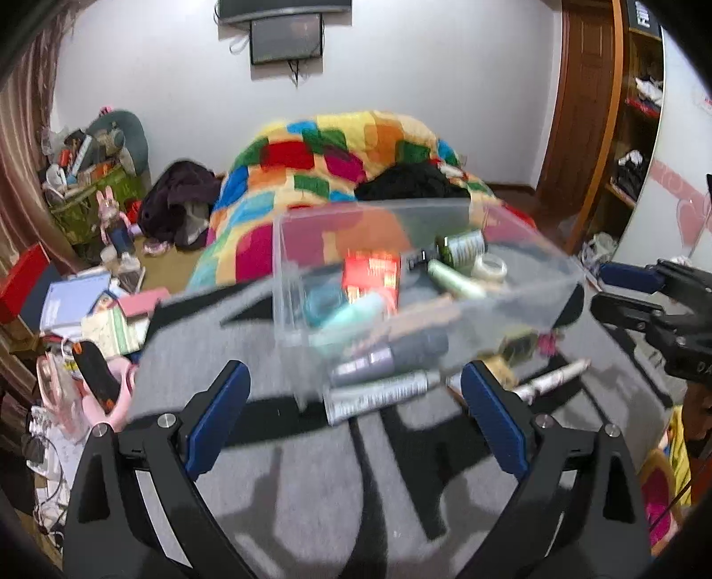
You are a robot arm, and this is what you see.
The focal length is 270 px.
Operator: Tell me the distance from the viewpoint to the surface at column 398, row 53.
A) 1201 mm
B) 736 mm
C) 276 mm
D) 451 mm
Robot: A)
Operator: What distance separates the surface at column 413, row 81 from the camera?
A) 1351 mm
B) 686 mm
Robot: A)
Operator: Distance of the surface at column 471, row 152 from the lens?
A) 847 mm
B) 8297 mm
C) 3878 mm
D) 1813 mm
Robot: D)
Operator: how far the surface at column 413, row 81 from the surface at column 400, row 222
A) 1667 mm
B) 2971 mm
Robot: A)
